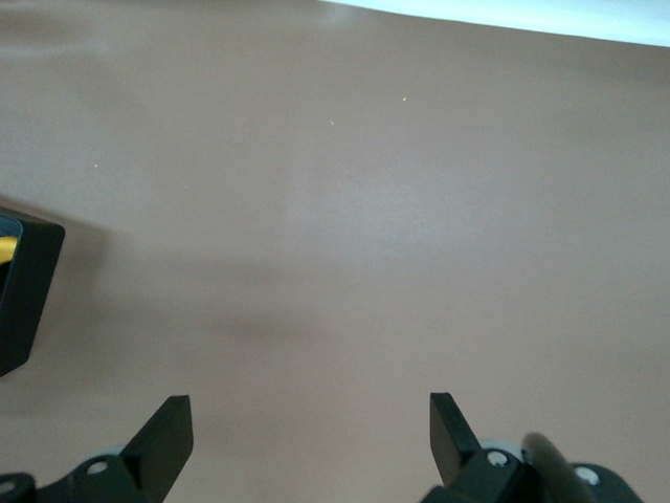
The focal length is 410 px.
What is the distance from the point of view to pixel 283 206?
0.62 meters

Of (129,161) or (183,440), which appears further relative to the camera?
(129,161)

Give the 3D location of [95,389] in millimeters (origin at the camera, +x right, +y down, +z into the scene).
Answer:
(-377, 212, 625)

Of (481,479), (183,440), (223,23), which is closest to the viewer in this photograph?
(481,479)

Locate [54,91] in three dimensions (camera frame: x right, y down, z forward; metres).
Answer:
(-0.428, -0.244, 0.607)

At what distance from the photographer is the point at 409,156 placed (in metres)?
0.62

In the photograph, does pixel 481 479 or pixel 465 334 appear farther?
pixel 465 334

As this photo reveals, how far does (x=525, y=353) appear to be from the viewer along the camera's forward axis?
63.5 centimetres

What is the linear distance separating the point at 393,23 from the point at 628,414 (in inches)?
28.23

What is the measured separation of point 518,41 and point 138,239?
657mm

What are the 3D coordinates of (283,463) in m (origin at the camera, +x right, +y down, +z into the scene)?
(-0.086, 0.332, 0.635)

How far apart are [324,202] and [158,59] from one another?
0.33 meters

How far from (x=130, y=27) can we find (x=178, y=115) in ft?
0.49

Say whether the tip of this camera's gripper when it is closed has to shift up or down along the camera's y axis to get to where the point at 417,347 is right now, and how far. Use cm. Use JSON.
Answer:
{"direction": "down", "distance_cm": 8.7}

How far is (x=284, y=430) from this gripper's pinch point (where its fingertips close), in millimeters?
523

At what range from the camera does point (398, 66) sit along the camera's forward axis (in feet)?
2.01

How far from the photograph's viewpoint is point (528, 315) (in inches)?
24.92

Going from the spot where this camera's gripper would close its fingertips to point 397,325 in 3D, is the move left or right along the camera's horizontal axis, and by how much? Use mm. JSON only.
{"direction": "right", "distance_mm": 103}

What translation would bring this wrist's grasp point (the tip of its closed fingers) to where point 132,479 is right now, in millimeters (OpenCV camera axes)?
(-42, -1, -60)

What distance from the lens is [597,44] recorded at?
0.62 metres

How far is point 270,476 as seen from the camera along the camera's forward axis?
636 mm

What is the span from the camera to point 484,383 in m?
0.64

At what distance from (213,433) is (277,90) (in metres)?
0.54

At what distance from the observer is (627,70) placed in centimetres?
62.0

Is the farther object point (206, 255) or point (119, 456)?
point (206, 255)

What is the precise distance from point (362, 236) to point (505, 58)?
35.0cm

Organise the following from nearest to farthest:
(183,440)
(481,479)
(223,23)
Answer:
1. (481,479)
2. (183,440)
3. (223,23)
